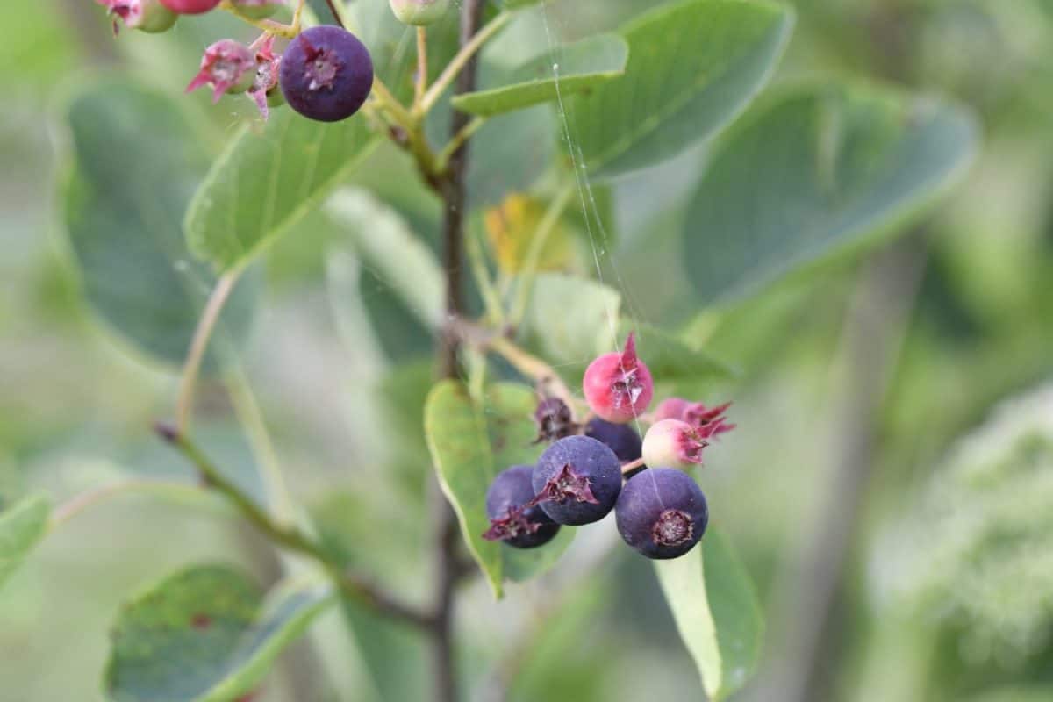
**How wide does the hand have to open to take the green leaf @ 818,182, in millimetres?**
I'd say 24 millimetres.

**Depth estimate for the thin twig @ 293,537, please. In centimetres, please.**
It's roughly 25.0 centimetres from the lens.

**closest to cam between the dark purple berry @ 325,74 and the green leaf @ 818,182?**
That's the dark purple berry.

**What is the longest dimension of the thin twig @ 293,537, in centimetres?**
That's around 4.5 centimetres.

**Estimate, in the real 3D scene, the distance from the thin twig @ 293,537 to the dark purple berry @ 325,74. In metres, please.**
0.087 metres or so.

